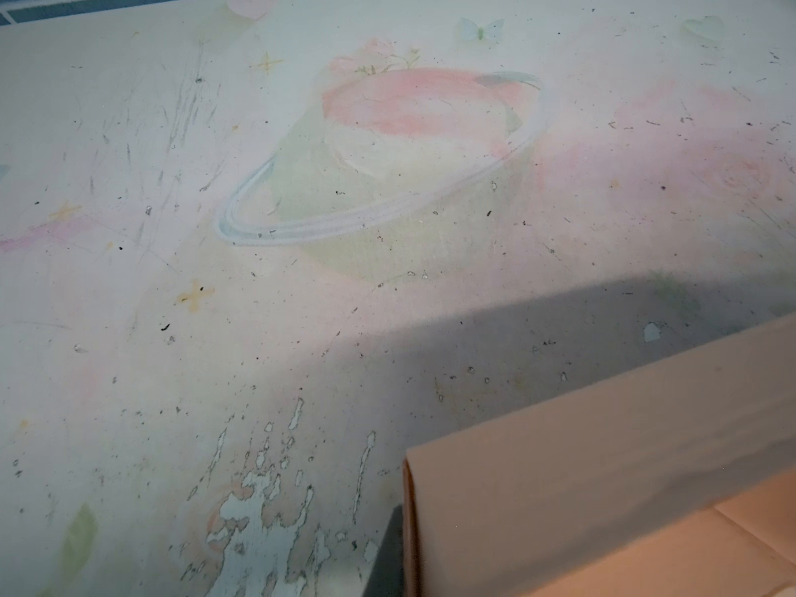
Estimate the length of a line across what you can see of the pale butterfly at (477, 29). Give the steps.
Actual size ≈ 3.9 cm
Opposite edges: (460, 29), (501, 30)
Apparent size = √((501 - 460)² + (30 - 29)²) = 41 px
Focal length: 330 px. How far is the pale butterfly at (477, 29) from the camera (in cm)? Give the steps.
Depth = focal length · actual size / apparent size = 330 · 3.9 / 41 = 31.4 cm
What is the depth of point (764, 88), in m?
0.270
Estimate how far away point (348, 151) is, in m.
0.265
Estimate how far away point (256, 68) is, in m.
0.307
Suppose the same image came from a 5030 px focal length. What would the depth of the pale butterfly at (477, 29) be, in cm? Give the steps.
Depth = focal length · actual size / apparent size = 5030 · 3.9 / 41 = 478.5 cm
